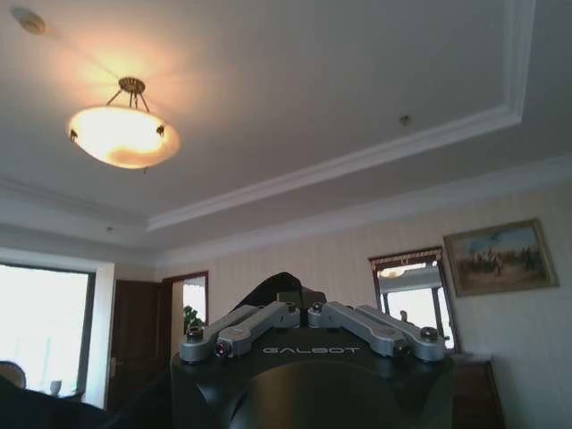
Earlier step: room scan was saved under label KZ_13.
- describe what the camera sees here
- An upward-tilted view of a room with a lit bowl-shaped lamp, a white ceiling with moulding, a bright window, a dark wooden door, a mirror and a framed painting, with a dark gripper marked GALBOT at the bottom.
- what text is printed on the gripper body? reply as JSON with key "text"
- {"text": "GALBOT"}
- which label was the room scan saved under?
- The room scan was saved under label KZ_13.
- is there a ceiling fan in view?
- No, there's no ceiling fan in view.
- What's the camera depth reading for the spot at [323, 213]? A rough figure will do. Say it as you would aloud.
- Four hundred four centimetres.
